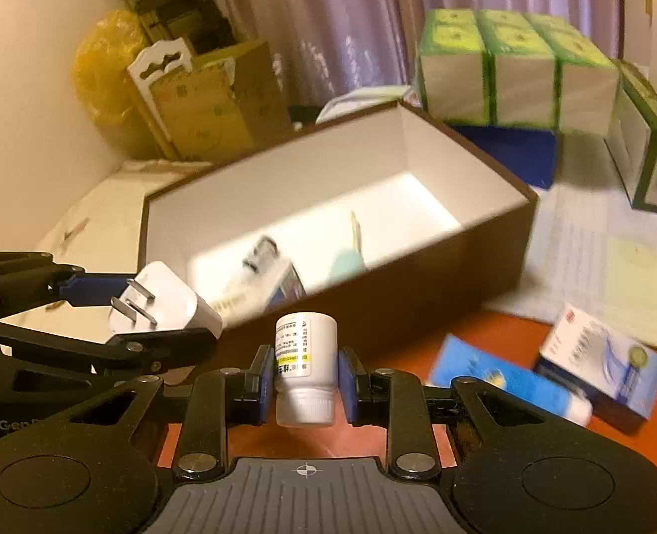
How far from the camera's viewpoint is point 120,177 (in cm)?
141.6

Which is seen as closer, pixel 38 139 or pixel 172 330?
pixel 172 330

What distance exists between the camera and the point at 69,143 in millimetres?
1237

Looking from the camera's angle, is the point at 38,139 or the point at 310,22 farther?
the point at 310,22

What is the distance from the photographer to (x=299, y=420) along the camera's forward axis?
0.392ft

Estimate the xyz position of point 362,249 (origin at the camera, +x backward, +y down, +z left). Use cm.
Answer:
(-43.1, -2.0, -4.0)

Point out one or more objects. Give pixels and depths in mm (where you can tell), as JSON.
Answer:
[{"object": "blue-white carton", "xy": [606, 362], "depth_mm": 235}, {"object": "small white pill bottle", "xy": [307, 364], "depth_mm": 125}, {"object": "blue tube box", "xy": [496, 377]}]

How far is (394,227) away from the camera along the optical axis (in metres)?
0.44

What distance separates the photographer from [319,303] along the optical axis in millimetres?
256

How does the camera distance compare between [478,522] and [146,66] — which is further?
[146,66]

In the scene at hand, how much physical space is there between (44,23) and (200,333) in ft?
5.41

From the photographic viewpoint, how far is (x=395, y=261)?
254 mm

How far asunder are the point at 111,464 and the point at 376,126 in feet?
1.50

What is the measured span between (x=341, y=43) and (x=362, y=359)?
1.58 metres

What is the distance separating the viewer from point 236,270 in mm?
449

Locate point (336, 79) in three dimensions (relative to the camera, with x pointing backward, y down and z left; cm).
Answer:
(-163.2, -89.6, -5.0)

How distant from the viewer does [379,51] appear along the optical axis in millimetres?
1423

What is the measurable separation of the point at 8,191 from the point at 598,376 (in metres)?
1.74
